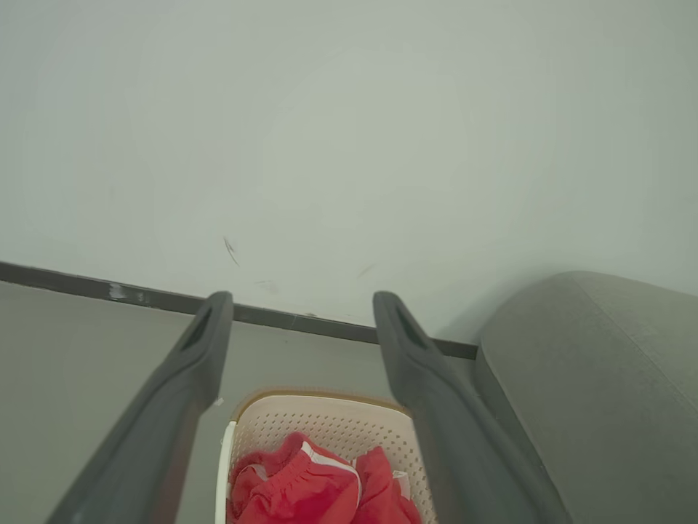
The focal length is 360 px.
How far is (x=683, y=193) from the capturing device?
0.653 metres

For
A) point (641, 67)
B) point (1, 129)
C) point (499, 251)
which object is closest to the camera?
point (1, 129)

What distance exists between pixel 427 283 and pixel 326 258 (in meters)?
0.211

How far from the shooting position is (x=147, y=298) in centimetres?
64.0

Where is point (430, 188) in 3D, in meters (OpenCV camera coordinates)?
(0.130, -0.119, 0.589)

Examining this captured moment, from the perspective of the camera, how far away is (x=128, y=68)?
416 millimetres

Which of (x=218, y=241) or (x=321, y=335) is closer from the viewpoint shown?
(x=218, y=241)

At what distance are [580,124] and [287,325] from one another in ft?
1.989

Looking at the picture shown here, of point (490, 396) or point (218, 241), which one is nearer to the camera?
point (218, 241)

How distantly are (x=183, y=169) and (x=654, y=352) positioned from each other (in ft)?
2.315

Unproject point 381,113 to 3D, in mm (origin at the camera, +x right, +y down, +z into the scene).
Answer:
(45, -209, 504)

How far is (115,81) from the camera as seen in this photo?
1.388 ft

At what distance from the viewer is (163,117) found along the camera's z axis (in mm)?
461

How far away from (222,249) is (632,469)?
2.134ft

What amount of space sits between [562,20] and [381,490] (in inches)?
24.04

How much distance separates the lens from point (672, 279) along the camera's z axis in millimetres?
794

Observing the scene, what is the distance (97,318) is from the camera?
57.9 centimetres

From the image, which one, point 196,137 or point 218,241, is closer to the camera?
point 196,137

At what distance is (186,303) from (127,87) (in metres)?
0.390

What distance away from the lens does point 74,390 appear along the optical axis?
47.6cm

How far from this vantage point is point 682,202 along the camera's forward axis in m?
0.668

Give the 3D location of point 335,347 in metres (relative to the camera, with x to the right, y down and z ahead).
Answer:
(-0.029, 0.178, 0.749)

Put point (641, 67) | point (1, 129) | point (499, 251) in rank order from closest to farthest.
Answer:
point (1, 129) < point (641, 67) < point (499, 251)
